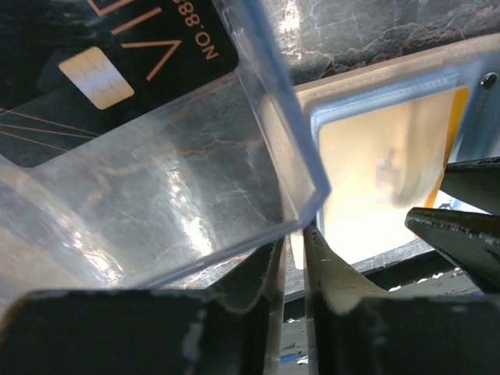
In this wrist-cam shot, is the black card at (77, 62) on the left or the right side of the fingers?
Left.
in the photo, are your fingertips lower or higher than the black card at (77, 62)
Lower.
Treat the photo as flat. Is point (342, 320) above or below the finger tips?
Below.
